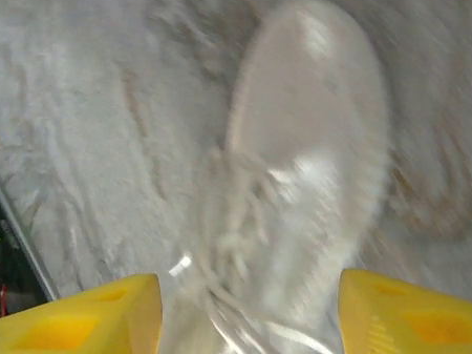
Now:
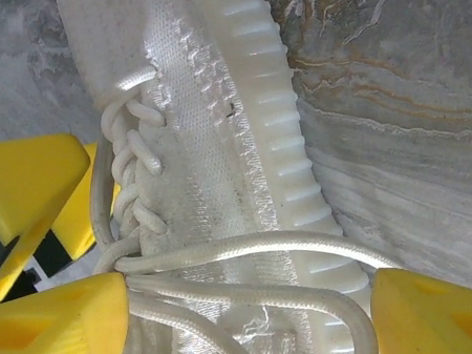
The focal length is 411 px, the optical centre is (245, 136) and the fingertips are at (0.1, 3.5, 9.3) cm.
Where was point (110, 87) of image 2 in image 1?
[258, 162]
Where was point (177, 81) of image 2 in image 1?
[303, 191]
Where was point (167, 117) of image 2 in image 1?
[280, 204]
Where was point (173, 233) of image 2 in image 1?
[251, 286]
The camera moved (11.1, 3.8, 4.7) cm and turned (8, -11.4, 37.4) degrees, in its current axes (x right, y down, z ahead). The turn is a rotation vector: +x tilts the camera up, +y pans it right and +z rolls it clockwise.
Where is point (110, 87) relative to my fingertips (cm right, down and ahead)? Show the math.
Same point in image 1: (258, 162)
Lens distortion: small
With the camera's turn undone = (258, 162) rotated by (-8, 11.4, -37.4) degrees = (369, 178)
Disparity in x = 369 - 110 = 259 px
Pixels from centre = 369 - 245 = 124 px
Depth = (focal length × move right - pixels from centre × move ahead) / disparity = (411 × 11.1 - 124 × 4.7) / 259 = (4562.1 - 582.8) / 259 = 3979.3 / 259 = 15.4 cm
Right of the camera = (x - centre x) × depth / focal length = (110 - 245) × 15.4 / 411 = -5.1 cm
Down from the camera = (y - centre y) × depth / focal length = (87 - 136) × 15.4 / 411 = -1.8 cm
From the fingertips = (right, down, depth) - fingertips = (-5.1, -1.8, 15.4) - (0.1, 3.5, 9.3) = (-5.2, -5.3, 6.1) cm
Between the fingers? no
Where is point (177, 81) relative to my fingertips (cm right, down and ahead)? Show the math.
Same point in image 1: (303, 191)
Lens distortion: small
With the camera's turn undone = (303, 191) rotated by (-8, 11.4, -37.4) degrees = (429, 174)
Disparity in x = 429 - 177 = 252 px
Pixels from centre = 429 - 245 = 184 px
Depth = (focal length × move right - pixels from centre × move ahead) / disparity = (411 × 11.1 - 184 × 4.7) / 252 = (4562.1 - 864.8) / 252 = 3697.3 / 252 = 14.7 cm
Right of the camera = (x - centre x) × depth / focal length = (177 - 245) × 14.7 / 411 = -2.4 cm
Down from the camera = (y - centre y) × depth / focal length = (81 - 136) × 14.7 / 411 = -2.0 cm
From the fingertips = (right, down, depth) - fingertips = (-2.4, -2.0, 14.7) - (0.1, 3.5, 9.3) = (-2.5, -5.5, 5.4) cm
Between the fingers? no
